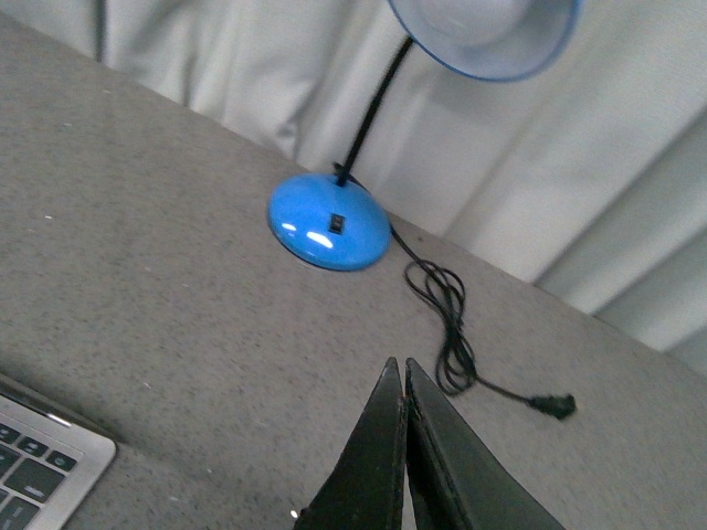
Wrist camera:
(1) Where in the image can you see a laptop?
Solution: (39, 465)
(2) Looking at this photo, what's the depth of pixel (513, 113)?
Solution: Approx. 45 centimeters
